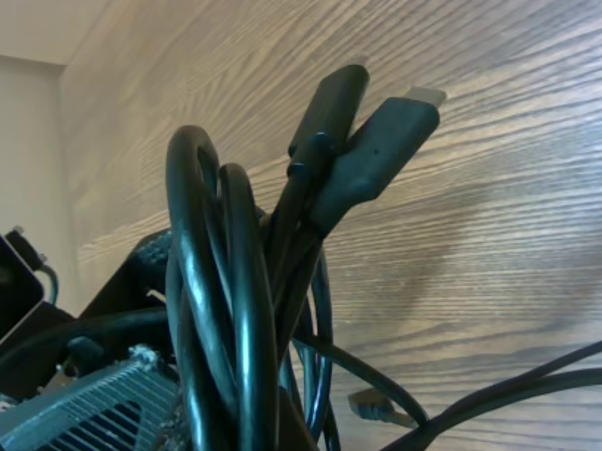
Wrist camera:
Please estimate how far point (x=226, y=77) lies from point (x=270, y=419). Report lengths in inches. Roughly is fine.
20

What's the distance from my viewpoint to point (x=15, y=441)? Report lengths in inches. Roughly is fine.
5

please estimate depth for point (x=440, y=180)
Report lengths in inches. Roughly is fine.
14

